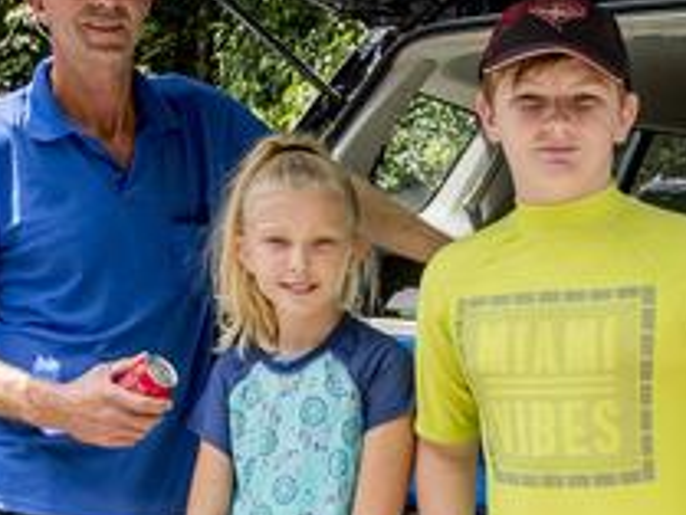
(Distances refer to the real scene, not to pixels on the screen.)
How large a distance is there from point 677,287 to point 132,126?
1.14 metres

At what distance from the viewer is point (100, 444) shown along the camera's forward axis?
8.69ft

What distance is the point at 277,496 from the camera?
2.57 meters

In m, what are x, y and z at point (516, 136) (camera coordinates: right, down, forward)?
(0.24, -0.17, 2.39)

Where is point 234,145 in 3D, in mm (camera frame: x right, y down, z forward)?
(-196, -201, 3068)

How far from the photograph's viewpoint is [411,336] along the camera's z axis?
2.88 metres

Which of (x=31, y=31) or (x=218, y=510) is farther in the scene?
(x=31, y=31)

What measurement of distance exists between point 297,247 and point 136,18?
0.60 meters

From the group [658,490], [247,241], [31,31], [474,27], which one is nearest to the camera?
[658,490]

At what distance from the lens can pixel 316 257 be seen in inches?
102

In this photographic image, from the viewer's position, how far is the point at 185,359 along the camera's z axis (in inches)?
114

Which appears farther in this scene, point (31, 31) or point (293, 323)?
point (31, 31)

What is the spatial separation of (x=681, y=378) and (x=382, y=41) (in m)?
1.58

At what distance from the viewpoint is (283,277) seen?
8.46 ft

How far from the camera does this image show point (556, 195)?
7.76 ft

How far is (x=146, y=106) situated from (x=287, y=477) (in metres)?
0.80

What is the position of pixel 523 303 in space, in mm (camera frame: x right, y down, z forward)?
(245, 63, 2311)

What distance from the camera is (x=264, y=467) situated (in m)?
2.59

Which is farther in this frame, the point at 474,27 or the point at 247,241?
the point at 474,27

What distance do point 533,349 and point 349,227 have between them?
0.46m

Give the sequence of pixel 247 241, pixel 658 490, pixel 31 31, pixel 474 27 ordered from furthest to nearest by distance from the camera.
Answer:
pixel 31 31
pixel 474 27
pixel 247 241
pixel 658 490

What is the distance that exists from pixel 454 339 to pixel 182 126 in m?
0.86

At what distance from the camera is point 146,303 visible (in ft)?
9.34
